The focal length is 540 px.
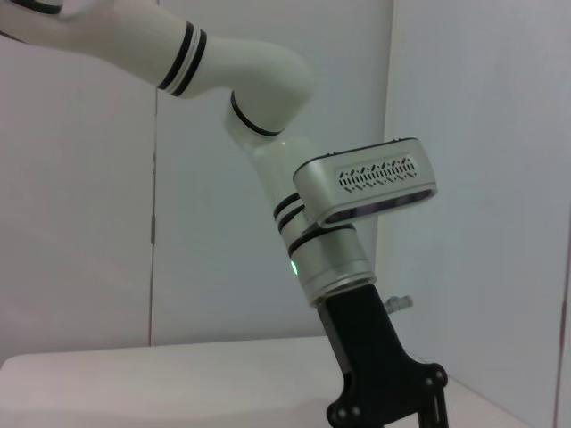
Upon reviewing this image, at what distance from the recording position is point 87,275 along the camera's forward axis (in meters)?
0.78

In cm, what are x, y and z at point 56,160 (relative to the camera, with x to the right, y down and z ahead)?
(-32.6, -7.7, 75.6)

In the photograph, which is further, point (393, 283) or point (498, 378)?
point (393, 283)

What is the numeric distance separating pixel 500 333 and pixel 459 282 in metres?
0.09

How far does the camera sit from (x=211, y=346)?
79.3cm

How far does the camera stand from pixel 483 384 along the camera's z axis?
2.216ft

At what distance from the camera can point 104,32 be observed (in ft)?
1.29

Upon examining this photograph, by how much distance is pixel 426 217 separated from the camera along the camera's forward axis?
791 mm

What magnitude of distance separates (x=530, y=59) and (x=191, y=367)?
566 millimetres

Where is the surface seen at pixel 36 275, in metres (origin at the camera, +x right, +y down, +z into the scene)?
(-0.356, 0.083, 0.760)

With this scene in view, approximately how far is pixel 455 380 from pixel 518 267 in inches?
7.20

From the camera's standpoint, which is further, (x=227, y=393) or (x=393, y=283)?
(x=393, y=283)

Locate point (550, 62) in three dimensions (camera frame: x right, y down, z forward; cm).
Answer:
(28.6, -16.9, 60.4)

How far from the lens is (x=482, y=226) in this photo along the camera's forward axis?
27.15 inches

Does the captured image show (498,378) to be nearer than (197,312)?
Yes

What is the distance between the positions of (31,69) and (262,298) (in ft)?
1.51

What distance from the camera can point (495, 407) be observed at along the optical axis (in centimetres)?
64.7

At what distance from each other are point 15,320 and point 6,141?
247 mm

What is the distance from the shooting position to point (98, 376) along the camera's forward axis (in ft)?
2.18

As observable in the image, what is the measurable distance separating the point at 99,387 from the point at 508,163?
552 mm

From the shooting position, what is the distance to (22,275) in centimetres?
75.5
